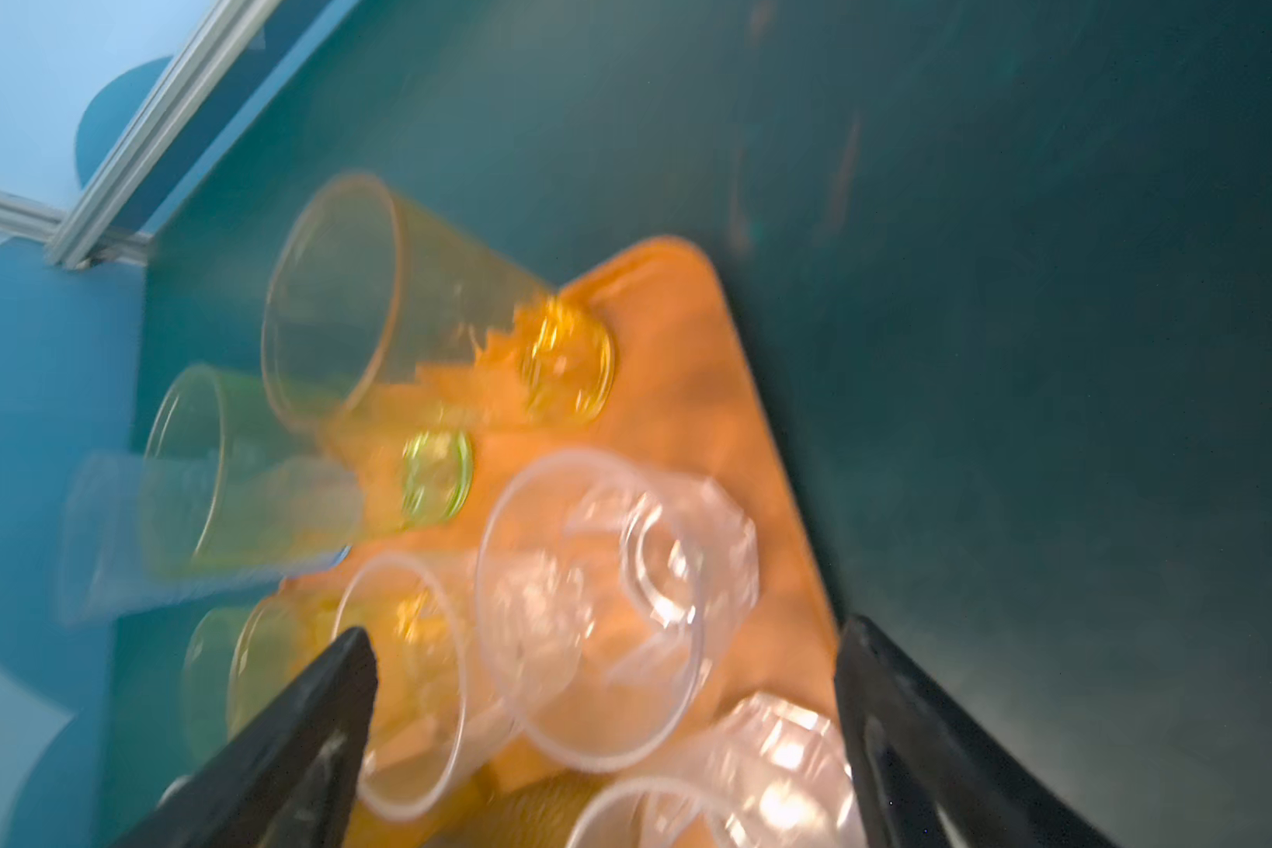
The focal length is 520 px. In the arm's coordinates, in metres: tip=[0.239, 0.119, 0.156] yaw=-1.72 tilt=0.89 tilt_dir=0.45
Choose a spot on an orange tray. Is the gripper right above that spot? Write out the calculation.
Orange tray: at (684, 415)
Going straight down, the gripper lands at: (710, 595)
Gap right in the image ≈ -0.044 m
Gap up in the image ≈ 0.058 m
Image right, in the arm's axes = (cos(yaw), sin(yaw)) = (cos(-1.72), sin(-1.72)) = (-0.149, -0.989)
Image up, in the arm's axes = (-sin(yaw), cos(yaw)) = (0.989, -0.149)
Move = gap right × image right + gap up × image up = -0.044 × (-0.149, -0.989) + 0.058 × (0.989, -0.149) = (0.064, 0.035) m
New position = tip + move = (0.239, 0.119) + (0.064, 0.035) = (0.303, 0.154) m
Distance to move = √(0.064² + 0.035²) = 0.073 m
Lined up (within 0.02 m)? 0.073 ≥ 0.02, so no
